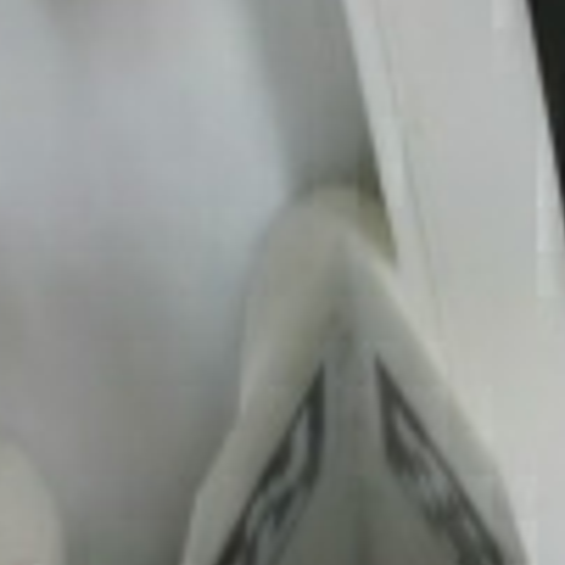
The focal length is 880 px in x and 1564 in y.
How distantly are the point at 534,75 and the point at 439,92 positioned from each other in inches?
0.55

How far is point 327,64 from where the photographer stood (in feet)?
0.499

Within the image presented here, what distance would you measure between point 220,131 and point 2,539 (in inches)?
2.01

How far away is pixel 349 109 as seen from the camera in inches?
6.03

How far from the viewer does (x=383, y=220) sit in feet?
0.481

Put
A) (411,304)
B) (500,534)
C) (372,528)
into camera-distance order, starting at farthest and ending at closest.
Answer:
(411,304) > (500,534) > (372,528)

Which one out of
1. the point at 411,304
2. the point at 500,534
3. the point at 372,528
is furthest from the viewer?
the point at 411,304

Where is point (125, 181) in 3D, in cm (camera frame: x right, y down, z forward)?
(-2.7, -1.0, 15.6)

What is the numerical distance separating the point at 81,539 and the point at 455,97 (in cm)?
8.4

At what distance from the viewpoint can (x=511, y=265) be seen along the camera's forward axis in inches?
5.13

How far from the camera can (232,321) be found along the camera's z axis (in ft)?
0.523

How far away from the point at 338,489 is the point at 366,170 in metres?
0.075

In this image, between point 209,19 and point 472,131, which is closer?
point 472,131

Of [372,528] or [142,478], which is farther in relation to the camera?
[142,478]

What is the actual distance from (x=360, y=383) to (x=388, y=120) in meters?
0.035

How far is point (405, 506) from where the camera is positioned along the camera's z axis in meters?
0.086

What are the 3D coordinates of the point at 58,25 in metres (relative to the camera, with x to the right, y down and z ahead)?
(-0.037, -0.024, 0.151)

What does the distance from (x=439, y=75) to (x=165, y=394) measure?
63 mm

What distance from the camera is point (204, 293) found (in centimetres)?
15.9

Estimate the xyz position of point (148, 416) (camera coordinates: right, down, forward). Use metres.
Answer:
(-0.024, 0.013, 0.162)

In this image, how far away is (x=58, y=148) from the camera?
0.507ft

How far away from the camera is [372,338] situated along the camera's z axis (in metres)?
0.111
